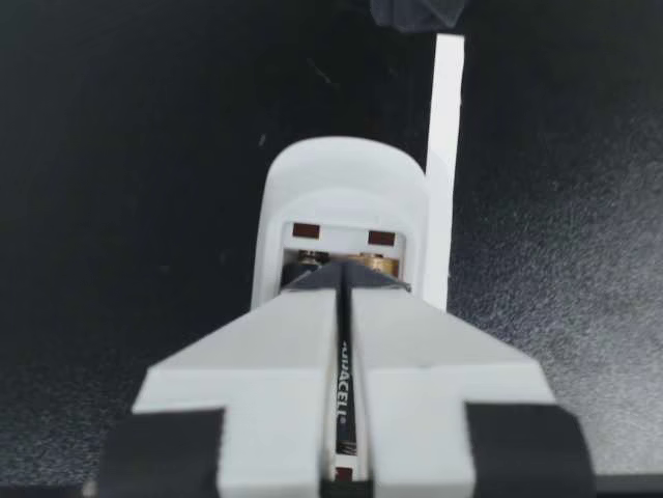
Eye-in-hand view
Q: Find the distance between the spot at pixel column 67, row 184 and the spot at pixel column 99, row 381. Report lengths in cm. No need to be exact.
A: 6 centimeters
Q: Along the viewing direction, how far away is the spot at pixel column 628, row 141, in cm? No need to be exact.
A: 21 centimeters
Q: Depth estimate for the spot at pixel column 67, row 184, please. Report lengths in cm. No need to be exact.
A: 20 centimeters
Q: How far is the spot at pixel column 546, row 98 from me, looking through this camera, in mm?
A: 212 millimeters
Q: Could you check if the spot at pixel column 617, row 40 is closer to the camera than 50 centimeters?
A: yep
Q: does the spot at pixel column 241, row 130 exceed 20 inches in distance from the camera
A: nope
